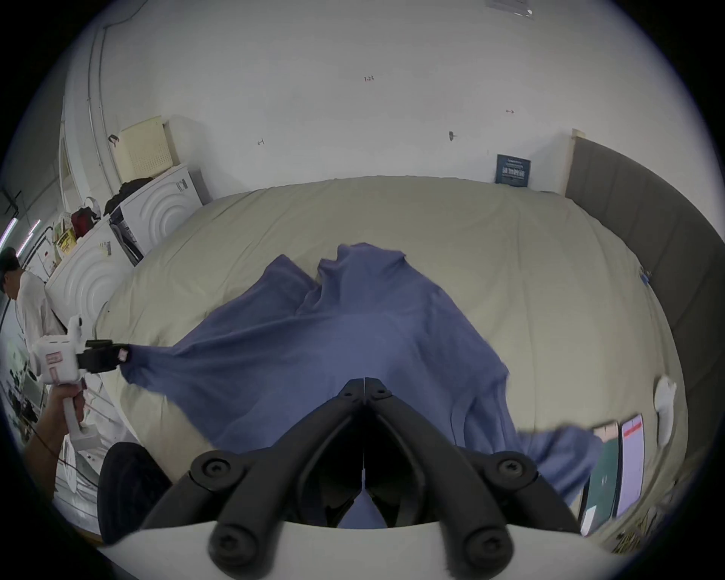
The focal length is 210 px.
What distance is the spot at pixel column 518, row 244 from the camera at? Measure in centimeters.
39.4 cm
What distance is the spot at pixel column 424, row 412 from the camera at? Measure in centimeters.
20.6 cm
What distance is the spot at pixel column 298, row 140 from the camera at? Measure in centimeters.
88.8 cm
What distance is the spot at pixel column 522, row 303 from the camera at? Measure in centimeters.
29.1 cm
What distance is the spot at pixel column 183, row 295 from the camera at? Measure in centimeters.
42.2 cm
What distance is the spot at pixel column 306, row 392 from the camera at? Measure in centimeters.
23.5 cm
